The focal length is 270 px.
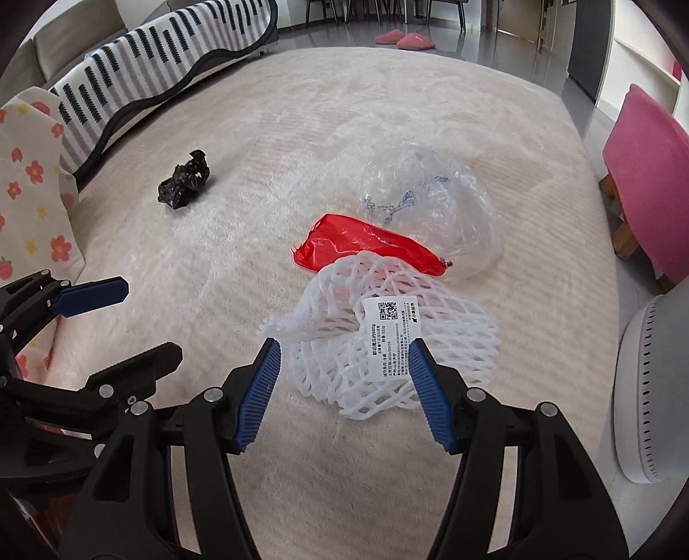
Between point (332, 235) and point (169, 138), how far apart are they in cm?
63.9

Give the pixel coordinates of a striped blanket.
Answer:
(164,56)

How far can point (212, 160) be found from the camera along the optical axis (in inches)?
16.11

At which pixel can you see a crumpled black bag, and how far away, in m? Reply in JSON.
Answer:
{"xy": [184, 180], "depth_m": 0.313}

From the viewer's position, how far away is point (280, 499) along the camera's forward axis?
6.04 inches

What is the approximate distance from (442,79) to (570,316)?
67.8 centimetres

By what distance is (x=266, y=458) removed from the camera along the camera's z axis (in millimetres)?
173

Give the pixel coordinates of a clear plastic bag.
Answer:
(435,203)

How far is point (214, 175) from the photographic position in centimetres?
38.0

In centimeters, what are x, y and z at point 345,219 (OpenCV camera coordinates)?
(0.1, -5.6, 25.6)

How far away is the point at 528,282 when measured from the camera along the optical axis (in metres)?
0.229

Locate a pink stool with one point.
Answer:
(646, 172)

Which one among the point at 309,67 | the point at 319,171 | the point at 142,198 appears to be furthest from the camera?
the point at 309,67

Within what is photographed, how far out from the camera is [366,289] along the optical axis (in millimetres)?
187

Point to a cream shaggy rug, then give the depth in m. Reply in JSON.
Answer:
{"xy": [172, 259], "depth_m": 0.295}

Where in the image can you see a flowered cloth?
(30,185)

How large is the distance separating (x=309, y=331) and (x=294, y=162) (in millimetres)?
280

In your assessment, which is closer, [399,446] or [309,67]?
[399,446]

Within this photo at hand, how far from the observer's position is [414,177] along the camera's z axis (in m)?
0.266

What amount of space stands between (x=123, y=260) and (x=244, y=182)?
235 millimetres

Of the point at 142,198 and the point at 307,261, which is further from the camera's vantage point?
the point at 142,198

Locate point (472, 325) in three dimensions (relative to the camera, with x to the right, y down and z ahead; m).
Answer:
(0.096, 0.036, 0.179)

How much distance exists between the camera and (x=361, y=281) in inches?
7.43
